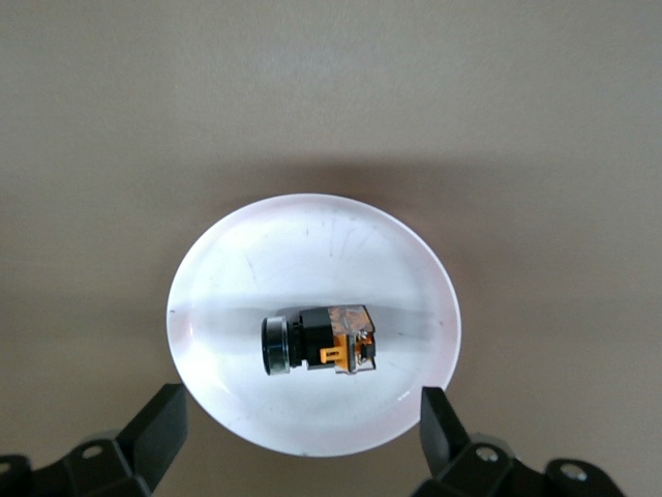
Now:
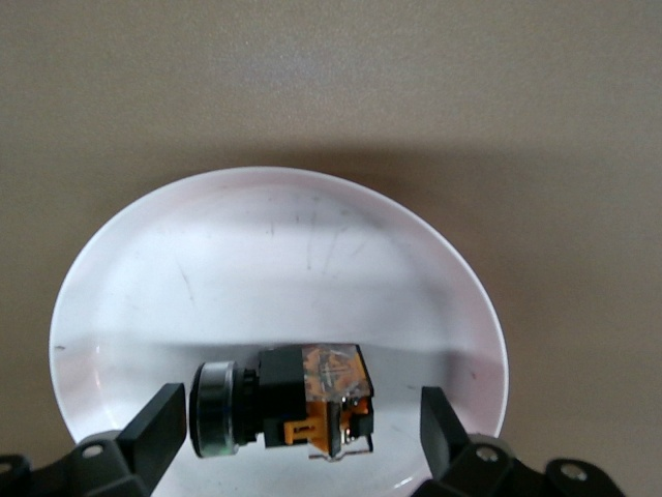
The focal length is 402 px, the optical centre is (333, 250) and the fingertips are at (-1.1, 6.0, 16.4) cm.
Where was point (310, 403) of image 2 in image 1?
[336, 337]
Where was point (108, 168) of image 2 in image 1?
[200, 194]
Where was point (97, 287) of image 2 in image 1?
[193, 273]
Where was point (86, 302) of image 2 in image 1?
[186, 282]
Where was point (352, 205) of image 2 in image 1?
[358, 214]
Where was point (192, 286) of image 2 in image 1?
[255, 269]
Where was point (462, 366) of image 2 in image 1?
[432, 317]
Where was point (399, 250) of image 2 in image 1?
[389, 242]
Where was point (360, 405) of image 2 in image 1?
[367, 338]
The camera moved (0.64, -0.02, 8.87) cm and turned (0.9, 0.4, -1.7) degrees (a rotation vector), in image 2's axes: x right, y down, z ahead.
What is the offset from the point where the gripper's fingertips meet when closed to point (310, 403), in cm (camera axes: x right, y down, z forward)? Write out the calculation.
Match in image 1: (336, 337)
Lens distortion: small
With the camera's turn undone = (336, 337) rotated by (-0.9, -0.4, 1.7) degrees = (331, 344)
Shift in y = 344 - 403 = -59 px
Pixels from centre = 344 - 250 = 94 px
Depth = (focal length * move down - pixels from centre * move ahead) / shift = (402 * (-0.02) - 94 * 8.87) / (-59) = (-8.04 - 833.78) / (-59) = -841.82 / (-59) = 14.3 cm
Right of the camera = (x - centre x) * depth / focal length = (310 - 333) * 14.3 / 402 = -0.8 cm
Down from the camera = (y - centre y) * depth / focal length = (403 - 250) * 14.3 / 402 = 5.4 cm
From the fingertips = (right, down, depth) - fingertips = (-0.8, 5.4, 14.3) - (-1.1, 6.0, 16.4) = (0.3, -0.6, -2.1) cm
Between the fingers? yes
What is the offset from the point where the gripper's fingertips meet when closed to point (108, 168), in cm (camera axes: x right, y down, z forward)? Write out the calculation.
Match in image 1: (200, 194)
Lens distortion: small
With the camera's turn undone = (200, 194) rotated by (-0.9, -0.4, 1.7) degrees = (199, 196)
Shift in x = 199 - 108 = 91 px
Pixels from centre = 199 - 333 = -134 px
Depth = (focal length * move right - pixels from centre * move ahead) / shift = (402 * 0.64 - (-134) * 8.87) / 91 = (257.28 - (-1188.58)) / 91 = 1445.86 / 91 = 15.9 cm
Right of the camera = (x - centre x) * depth / focal length = (108 - 333) * 15.9 / 402 = -8.9 cm
Down from the camera = (y - centre y) * depth / focal length = (168 - 250) * 15.9 / 402 = -3.2 cm
From the fingertips = (right, down, depth) - fingertips = (-8.9, -3.2, 15.9) - (-1.1, 6.0, 16.4) = (-7.8, -9.2, -0.5) cm
Between the fingers? no
